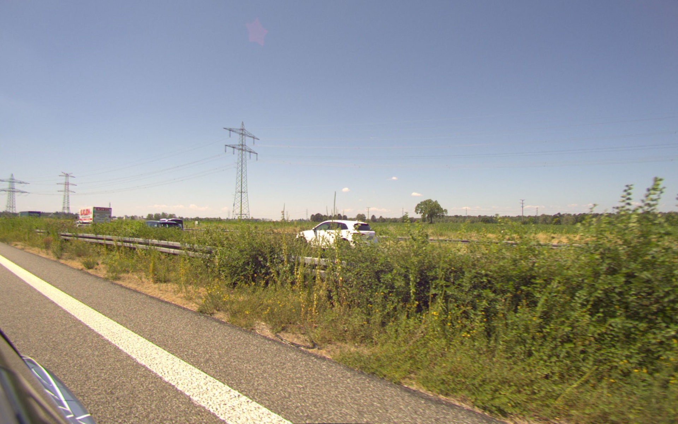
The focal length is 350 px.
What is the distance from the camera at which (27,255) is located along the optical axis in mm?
14431

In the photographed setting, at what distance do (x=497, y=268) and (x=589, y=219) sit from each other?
1021 mm

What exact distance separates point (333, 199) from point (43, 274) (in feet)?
29.1

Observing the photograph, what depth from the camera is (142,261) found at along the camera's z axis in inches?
410

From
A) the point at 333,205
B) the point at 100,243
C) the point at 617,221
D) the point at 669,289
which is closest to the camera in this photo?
the point at 669,289

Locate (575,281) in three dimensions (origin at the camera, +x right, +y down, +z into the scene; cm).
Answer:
(238, 68, 348)

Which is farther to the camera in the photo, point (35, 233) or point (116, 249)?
point (35, 233)

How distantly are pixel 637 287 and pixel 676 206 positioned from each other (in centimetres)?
123

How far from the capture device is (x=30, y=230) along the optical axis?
23172 mm

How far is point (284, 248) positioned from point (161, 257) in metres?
5.02

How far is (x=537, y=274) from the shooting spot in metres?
3.60

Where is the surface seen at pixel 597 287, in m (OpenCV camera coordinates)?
(2.40, 0.68, 3.21)

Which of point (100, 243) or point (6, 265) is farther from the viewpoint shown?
point (100, 243)

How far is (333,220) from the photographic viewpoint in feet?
18.4

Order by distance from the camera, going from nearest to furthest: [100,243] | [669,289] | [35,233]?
[669,289]
[100,243]
[35,233]

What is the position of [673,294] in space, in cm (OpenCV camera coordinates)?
(273, 65, 283)

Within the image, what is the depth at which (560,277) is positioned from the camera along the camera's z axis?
11.8ft

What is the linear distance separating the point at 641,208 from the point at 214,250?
7277mm

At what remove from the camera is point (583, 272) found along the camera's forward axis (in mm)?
3283

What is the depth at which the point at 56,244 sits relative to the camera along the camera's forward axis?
16650mm

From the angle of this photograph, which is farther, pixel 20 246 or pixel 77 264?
pixel 20 246

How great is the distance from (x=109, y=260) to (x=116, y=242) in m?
0.66

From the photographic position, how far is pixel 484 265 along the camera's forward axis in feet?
13.1
